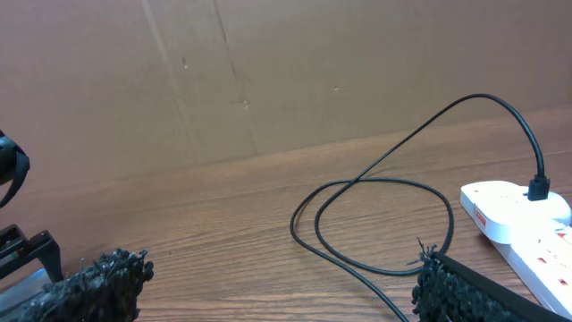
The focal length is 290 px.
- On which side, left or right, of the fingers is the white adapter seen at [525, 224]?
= right
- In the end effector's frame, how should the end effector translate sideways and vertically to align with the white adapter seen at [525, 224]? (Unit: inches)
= right 8, then down 3
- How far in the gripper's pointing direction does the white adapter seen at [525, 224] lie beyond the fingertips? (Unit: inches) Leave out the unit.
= 5
